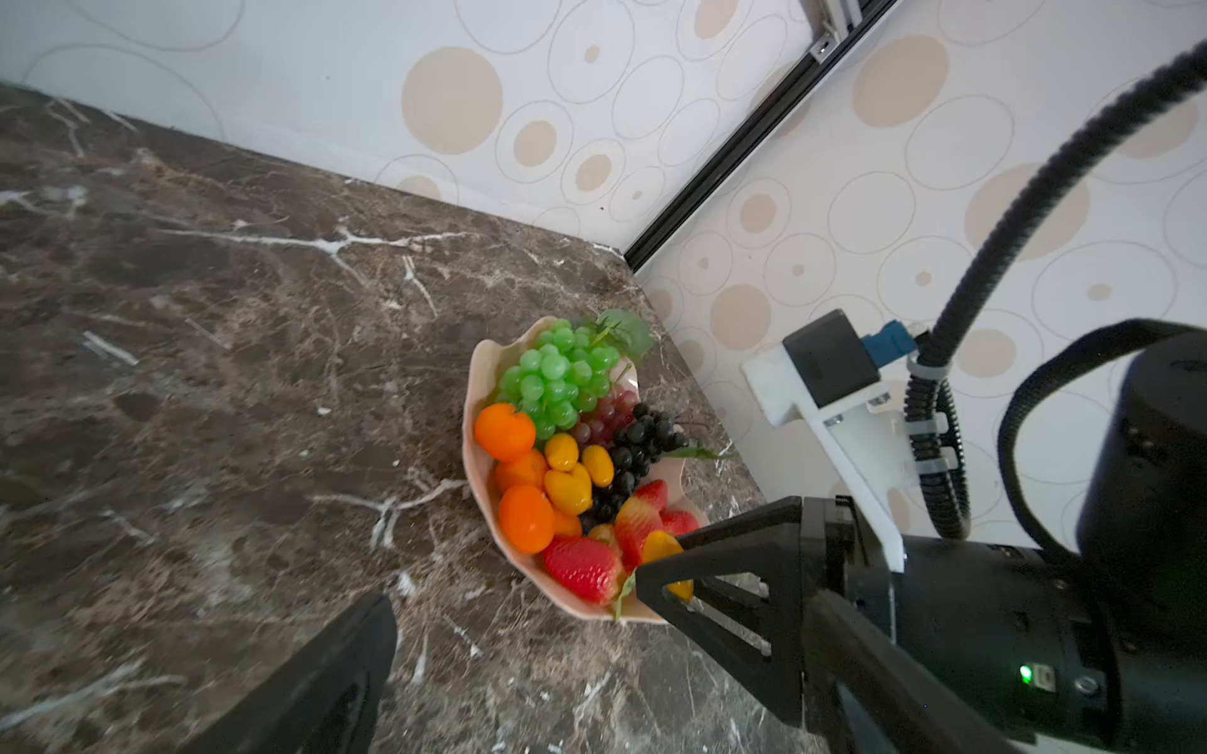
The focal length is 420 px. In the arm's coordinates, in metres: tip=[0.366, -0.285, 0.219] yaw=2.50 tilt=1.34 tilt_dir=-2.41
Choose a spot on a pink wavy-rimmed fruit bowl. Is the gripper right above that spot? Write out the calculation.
Pink wavy-rimmed fruit bowl: pixel (496, 357)
Spot straight below the gripper: (326, 745)
Error right in the picture ≈ 0.017 m
Error up in the picture ≈ 0.223 m
Picture right, in the arm's axes = (cos(yaw), sin(yaw)) = (cos(2.50), sin(2.50)) = (-0.801, 0.598)
Picture up, in the arm's axes = (-sin(yaw), cos(yaw)) = (-0.598, -0.801)
Move = error right · picture right + error up · picture up = 0.017 · (-0.801, 0.598) + 0.223 · (-0.598, -0.801) = (-0.147, -0.168) m
Goal = tip + move = (0.366, -0.285) + (-0.147, -0.168) = (0.219, -0.453) m
Length of the move = √((-0.147)² + (-0.168)²) = 0.223 m
Lined up (within 0.02 m)? 0.223 ≥ 0.02, so no
